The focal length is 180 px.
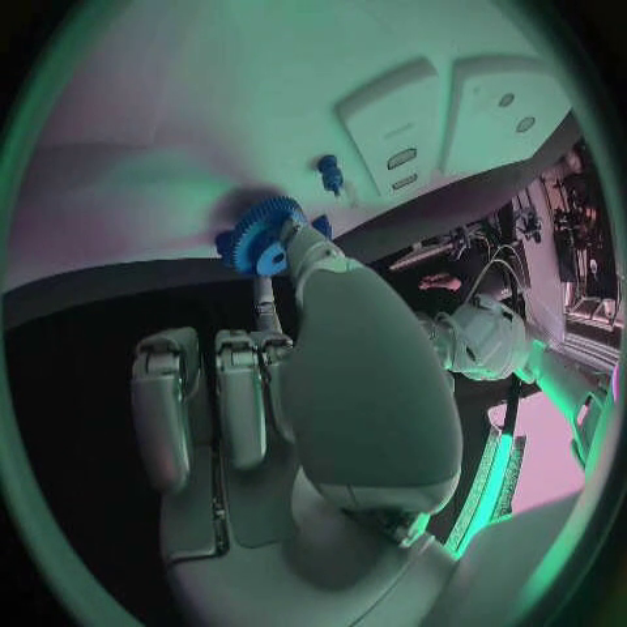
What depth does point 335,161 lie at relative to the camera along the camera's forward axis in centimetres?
9.9

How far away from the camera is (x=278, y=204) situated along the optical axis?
0.384ft

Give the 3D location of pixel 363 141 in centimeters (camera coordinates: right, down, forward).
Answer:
(3.2, -8.1, 8.2)

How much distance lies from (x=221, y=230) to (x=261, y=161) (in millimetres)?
69

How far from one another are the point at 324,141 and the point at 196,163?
0.234 feet

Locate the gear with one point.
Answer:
[267,235]

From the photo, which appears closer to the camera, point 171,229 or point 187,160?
point 187,160

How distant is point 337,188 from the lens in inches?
4.08

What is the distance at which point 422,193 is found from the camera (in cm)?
17.3

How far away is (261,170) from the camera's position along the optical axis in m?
0.091

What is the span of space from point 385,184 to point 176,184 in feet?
0.512

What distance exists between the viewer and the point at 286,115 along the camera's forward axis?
0.204 ft

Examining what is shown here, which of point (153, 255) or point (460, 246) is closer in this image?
point (153, 255)

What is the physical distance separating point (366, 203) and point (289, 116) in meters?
0.134

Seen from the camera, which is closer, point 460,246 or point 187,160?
point 187,160

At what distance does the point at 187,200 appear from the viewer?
0.278ft

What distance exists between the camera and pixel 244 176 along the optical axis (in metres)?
0.091

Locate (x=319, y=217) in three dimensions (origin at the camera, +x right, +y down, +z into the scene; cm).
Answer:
(1.1, -8.2, 17.7)
